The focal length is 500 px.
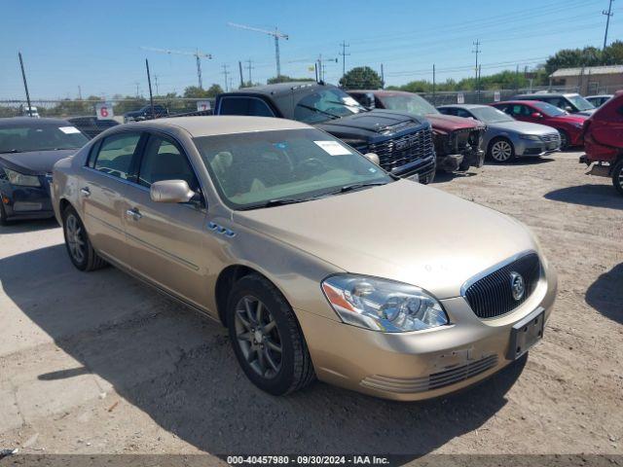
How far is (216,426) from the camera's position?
286 cm

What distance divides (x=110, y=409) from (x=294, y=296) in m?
1.38

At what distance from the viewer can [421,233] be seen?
9.78ft

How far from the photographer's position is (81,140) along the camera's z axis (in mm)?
8742

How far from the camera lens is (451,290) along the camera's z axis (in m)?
2.57

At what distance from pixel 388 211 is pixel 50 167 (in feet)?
20.0

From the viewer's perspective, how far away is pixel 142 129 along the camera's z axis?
4312mm

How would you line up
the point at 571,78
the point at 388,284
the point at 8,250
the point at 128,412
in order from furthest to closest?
1. the point at 571,78
2. the point at 8,250
3. the point at 128,412
4. the point at 388,284

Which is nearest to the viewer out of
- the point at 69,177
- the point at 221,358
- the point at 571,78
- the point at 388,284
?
the point at 388,284

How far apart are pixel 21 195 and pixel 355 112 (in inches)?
211

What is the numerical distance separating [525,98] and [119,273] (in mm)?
16796

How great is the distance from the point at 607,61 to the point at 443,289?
237 ft

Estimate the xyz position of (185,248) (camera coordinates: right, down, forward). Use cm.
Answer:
(-89, 11, 355)

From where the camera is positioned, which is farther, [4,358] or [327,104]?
[327,104]

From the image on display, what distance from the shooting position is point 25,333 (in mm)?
4094

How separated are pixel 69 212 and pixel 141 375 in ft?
9.14

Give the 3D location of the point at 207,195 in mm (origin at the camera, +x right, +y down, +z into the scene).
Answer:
(-709, -263, 3439)

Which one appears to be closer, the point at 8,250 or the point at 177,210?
the point at 177,210

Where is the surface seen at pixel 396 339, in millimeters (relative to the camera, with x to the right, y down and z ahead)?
(415, 514, 2449)

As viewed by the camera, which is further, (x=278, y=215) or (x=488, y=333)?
(x=278, y=215)

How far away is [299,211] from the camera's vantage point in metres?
3.26

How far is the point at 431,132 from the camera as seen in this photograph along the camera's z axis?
27.5 ft

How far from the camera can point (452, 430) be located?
108 inches
